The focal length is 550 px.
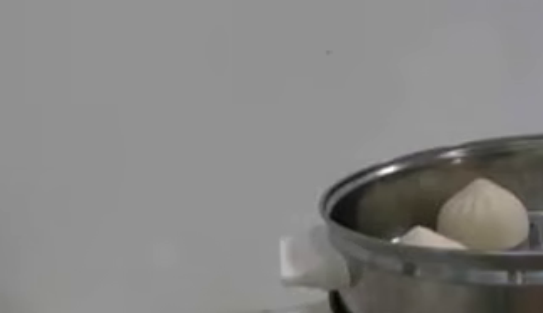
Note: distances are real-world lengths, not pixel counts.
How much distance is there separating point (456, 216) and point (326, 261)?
157 mm

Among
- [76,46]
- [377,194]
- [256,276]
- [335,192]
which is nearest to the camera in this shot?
[335,192]

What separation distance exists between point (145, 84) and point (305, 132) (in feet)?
0.659

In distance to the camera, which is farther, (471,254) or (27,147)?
(27,147)

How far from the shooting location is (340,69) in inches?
27.08

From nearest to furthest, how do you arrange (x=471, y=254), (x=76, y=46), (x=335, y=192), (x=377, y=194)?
(x=471, y=254), (x=335, y=192), (x=377, y=194), (x=76, y=46)

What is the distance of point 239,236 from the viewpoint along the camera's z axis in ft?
2.333

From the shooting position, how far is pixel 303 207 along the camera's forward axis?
2.338 feet

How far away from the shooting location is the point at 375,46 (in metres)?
0.687

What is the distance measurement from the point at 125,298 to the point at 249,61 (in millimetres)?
342

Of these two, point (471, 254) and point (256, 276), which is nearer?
point (471, 254)

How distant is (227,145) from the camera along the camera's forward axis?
0.691 m

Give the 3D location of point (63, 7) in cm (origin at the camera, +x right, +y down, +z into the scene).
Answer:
(-23.6, -16.7, 65.1)

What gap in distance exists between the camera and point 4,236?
686mm

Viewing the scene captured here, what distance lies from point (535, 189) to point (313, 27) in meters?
0.324

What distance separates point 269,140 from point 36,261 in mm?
331

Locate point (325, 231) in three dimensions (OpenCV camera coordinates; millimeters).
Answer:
(38, 53, 387)

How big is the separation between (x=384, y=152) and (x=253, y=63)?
0.656ft

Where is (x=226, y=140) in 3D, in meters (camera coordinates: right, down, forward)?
(-0.055, -0.018, 0.690)

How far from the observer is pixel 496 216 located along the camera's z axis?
1.436 feet

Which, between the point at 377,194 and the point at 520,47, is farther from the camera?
the point at 520,47

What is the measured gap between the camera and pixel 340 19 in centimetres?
67.8

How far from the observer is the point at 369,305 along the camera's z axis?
0.331 m
